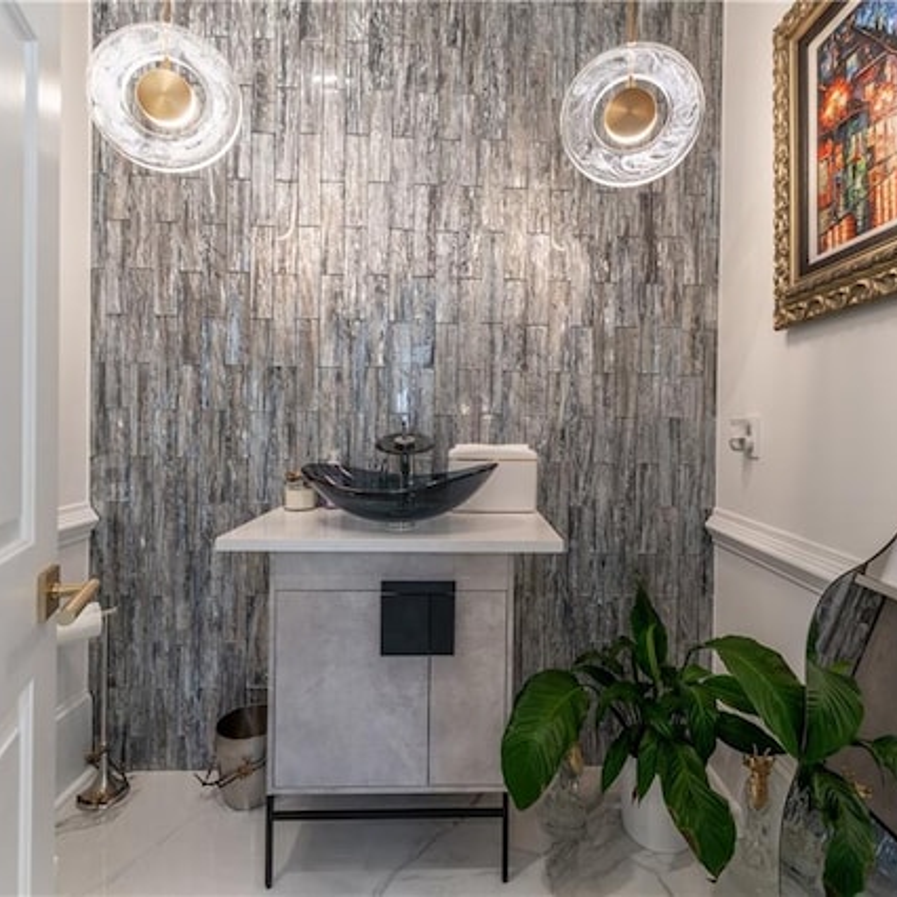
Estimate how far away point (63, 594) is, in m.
0.893
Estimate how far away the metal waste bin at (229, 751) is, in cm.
187.6
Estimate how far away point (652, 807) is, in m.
1.729
